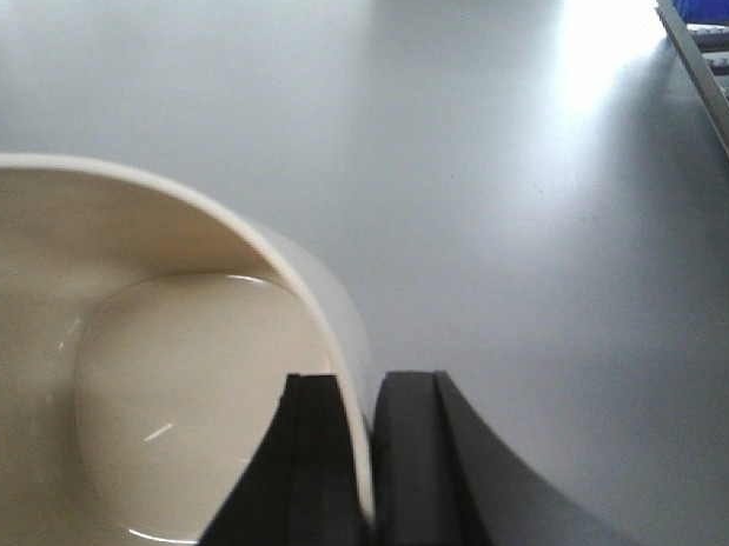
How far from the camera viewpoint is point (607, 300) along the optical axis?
1.106 metres

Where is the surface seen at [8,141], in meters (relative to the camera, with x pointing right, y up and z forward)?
(-1.091, 0.404, 1.795)

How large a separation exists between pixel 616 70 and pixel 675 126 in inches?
34.51

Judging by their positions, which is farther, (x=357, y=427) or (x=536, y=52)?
(x=536, y=52)

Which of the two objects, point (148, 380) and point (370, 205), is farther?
point (370, 205)

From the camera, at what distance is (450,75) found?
194.8 centimetres

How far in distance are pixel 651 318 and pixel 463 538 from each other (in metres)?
1.196

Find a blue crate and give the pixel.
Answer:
(703,6)

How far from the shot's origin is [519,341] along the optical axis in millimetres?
1096

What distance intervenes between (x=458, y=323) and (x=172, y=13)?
189.4cm

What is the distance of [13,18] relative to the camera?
2.279 meters

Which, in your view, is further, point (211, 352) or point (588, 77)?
point (588, 77)

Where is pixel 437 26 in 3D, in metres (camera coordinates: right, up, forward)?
(0.271, 0.918, 2.149)

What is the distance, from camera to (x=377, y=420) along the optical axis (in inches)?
3.99

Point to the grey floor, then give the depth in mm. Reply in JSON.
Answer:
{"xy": [496, 170], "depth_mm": 1648}

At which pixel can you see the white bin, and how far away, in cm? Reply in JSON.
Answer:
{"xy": [166, 380], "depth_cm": 17.0}

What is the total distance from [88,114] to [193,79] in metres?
0.356

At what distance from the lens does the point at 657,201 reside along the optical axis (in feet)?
3.512

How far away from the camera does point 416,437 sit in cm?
9.6

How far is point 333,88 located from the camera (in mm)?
1929
